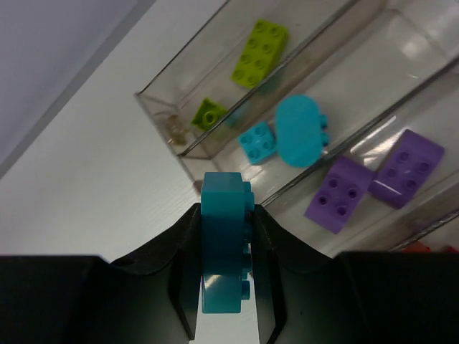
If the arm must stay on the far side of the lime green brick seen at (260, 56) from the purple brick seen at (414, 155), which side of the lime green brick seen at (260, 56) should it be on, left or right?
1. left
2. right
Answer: 1
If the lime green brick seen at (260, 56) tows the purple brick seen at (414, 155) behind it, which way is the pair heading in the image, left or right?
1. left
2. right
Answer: 1
